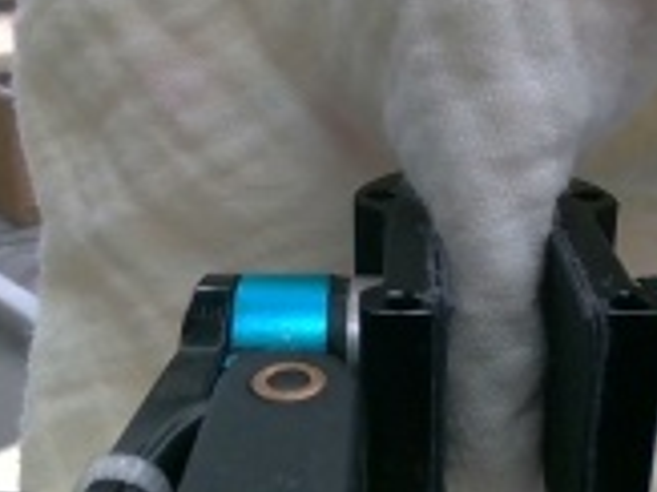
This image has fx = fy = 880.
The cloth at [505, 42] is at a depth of 9.0 centimetres.
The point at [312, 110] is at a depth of 12.5 centimetres.
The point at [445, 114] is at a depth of 9.2 centimetres.
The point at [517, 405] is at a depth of 9.2 centimetres.
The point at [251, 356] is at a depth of 7.4 centimetres.
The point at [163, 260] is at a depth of 13.7 centimetres.
